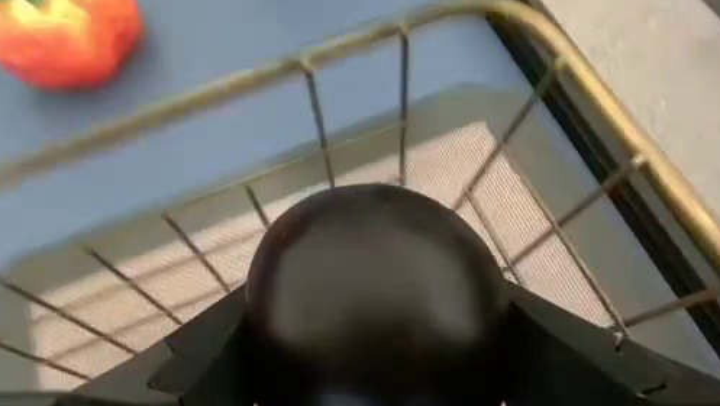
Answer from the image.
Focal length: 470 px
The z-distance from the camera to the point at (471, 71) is 25.8 cm.
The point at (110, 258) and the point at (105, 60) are 10.3 cm apart.
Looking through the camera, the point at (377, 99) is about 25.3 cm away.
